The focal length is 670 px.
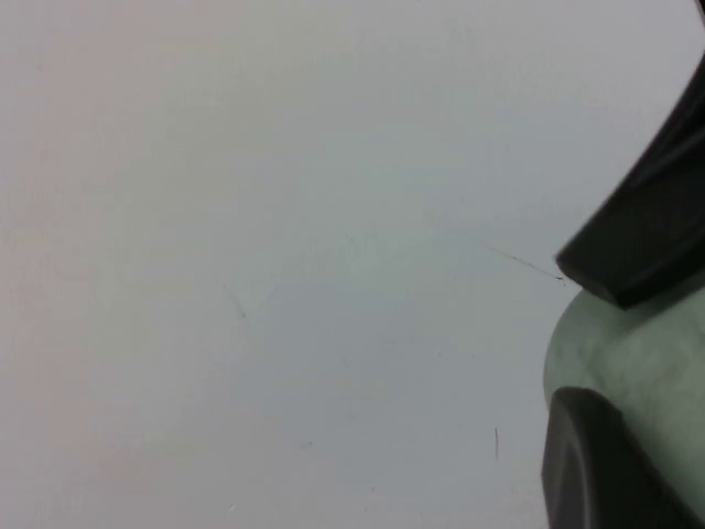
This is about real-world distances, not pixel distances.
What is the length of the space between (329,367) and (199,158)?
0.616 feet

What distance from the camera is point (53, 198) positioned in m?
0.456

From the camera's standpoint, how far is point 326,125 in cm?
52.0

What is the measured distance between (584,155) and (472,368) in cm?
21.3

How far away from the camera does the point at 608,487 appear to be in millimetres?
82

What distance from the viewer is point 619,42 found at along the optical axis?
591 millimetres

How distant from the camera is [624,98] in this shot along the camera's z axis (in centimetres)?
59.5

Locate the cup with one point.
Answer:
(644, 353)

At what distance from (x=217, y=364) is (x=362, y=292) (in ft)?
0.413

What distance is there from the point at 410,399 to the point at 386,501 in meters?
0.084

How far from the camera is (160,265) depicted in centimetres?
48.1

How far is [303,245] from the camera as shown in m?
0.517

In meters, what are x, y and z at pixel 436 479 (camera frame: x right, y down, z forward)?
(0.068, 0.176, 0.563)

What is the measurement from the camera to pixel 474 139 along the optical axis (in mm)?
562

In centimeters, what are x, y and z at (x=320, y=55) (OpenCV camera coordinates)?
(-2.7, -16.4, 51.4)
